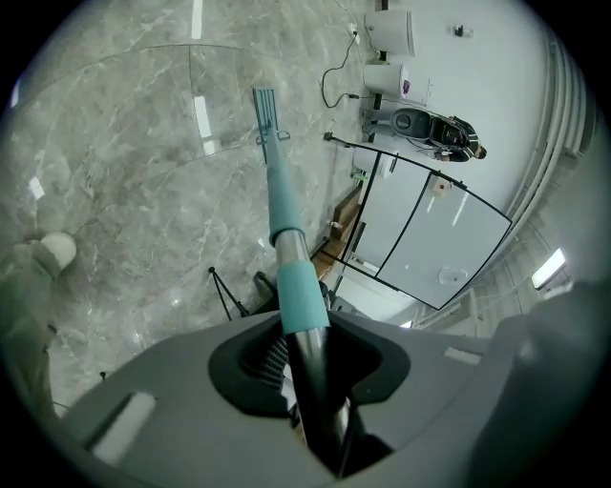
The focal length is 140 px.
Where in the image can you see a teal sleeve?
(297, 290)

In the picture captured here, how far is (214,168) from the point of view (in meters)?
0.48

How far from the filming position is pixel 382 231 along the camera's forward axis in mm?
2611

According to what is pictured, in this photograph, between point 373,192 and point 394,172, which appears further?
point 373,192

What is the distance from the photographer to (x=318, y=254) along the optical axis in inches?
79.90

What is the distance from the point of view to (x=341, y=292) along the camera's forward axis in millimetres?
4670

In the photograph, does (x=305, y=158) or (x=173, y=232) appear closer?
(x=173, y=232)

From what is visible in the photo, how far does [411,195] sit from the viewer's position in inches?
78.39

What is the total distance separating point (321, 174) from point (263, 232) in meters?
0.77

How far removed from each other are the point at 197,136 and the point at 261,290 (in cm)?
117.3

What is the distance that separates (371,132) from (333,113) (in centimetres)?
108.6

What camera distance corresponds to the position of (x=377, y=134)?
1843mm

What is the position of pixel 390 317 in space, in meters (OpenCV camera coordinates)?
(2.788, 2.465, 3.984)

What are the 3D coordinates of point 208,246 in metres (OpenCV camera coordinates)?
(-0.465, 0.018, 0.615)

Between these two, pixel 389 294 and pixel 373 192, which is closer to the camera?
pixel 373 192

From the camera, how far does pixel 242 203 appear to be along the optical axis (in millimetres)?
685

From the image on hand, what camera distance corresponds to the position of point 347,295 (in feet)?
15.04

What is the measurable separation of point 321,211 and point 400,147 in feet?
5.64
